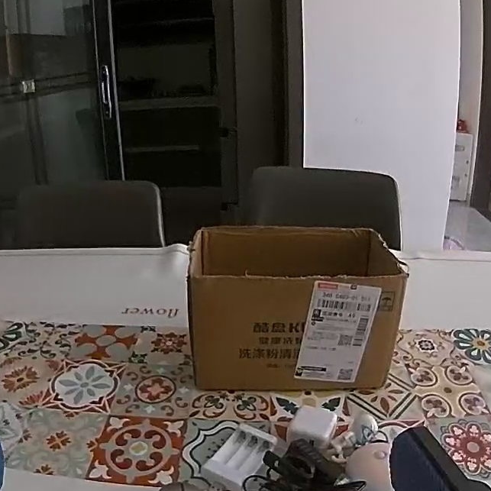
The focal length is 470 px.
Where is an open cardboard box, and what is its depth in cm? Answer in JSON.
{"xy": [294, 306], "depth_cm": 48.0}
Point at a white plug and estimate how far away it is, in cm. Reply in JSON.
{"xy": [313, 426], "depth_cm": 45.4}
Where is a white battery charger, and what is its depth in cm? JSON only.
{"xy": [238, 455], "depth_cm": 45.6}
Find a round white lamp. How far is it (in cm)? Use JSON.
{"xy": [372, 472], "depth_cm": 39.3}
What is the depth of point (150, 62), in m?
2.51
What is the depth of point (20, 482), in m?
0.44
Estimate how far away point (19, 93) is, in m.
1.74
